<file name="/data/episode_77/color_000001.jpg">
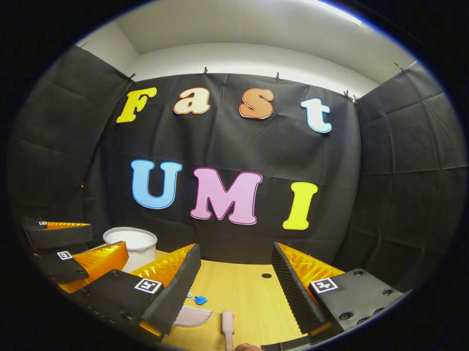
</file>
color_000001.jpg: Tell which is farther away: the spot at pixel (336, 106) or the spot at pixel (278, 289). The spot at pixel (336, 106) is deeper.
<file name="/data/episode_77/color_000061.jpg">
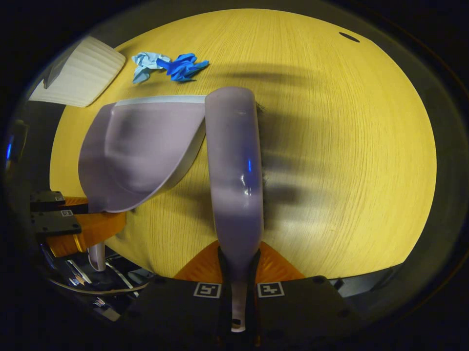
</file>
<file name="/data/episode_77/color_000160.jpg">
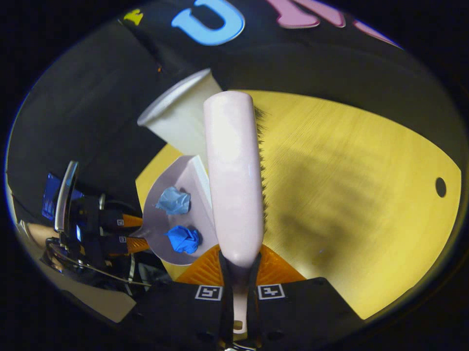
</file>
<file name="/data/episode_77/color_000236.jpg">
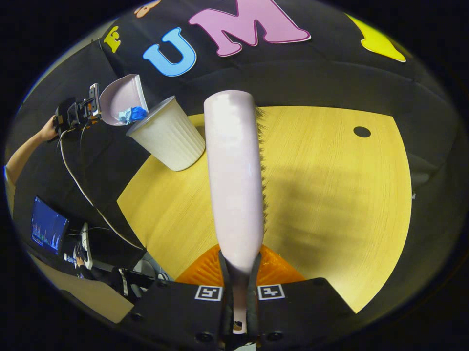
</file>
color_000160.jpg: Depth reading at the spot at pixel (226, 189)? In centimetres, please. 9.8 centimeters or so.
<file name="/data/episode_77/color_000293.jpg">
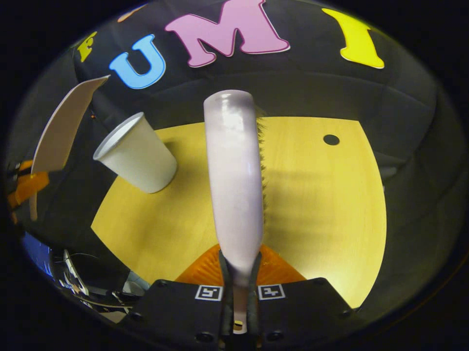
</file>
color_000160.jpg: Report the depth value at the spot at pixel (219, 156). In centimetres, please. Roughly 9.7 centimeters.
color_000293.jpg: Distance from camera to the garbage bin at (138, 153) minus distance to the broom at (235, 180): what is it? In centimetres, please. Close to 25.6 centimeters.
